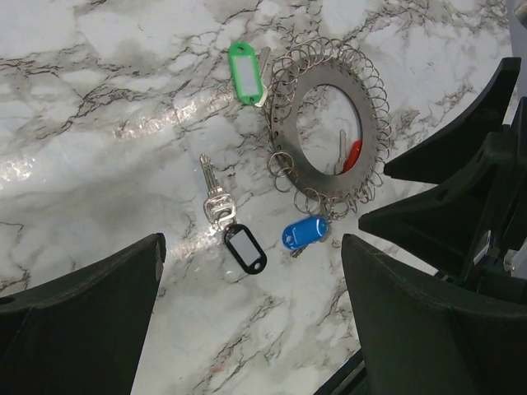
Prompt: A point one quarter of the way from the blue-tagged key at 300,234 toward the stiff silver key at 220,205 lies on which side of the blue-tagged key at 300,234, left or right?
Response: Left.

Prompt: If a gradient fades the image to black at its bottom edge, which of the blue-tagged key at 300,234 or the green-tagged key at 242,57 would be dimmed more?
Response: The blue-tagged key.

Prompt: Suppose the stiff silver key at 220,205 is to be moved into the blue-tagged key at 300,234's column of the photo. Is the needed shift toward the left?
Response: No.

